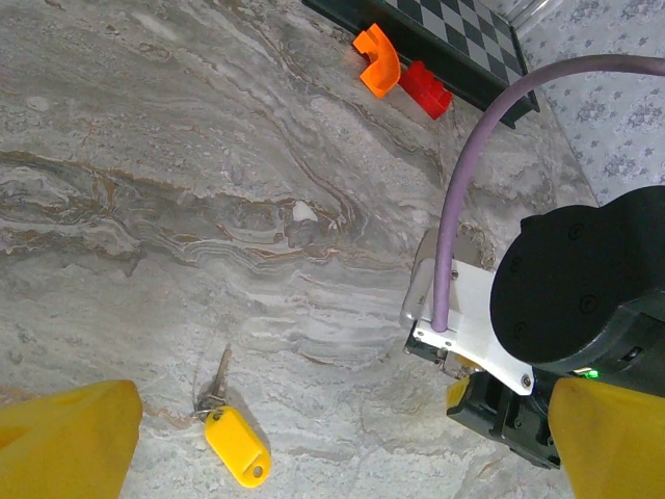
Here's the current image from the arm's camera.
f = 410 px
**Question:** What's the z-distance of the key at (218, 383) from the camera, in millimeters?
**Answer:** 235

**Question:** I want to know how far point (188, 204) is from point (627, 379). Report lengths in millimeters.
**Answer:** 245

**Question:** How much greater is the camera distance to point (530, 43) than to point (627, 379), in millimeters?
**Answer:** 699

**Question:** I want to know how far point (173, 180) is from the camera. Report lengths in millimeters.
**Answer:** 267

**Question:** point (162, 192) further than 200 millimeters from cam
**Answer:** Yes.

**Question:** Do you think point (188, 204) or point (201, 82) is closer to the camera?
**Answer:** point (188, 204)

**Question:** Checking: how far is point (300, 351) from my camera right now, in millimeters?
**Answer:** 271

